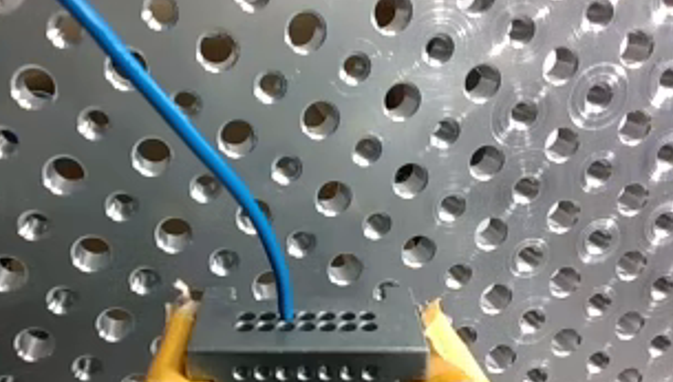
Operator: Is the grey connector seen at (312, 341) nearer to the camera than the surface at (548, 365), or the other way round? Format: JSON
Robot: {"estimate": "grey connector seen at (312, 341)"}
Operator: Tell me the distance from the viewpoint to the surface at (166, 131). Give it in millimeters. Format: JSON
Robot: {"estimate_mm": 151}
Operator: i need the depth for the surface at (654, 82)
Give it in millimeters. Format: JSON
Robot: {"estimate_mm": 175}
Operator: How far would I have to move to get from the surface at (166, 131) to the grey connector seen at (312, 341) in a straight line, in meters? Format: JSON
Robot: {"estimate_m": 0.061}
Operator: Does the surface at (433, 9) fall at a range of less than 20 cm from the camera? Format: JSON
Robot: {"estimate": true}
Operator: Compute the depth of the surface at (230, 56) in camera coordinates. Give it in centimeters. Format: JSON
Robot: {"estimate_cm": 15.6}
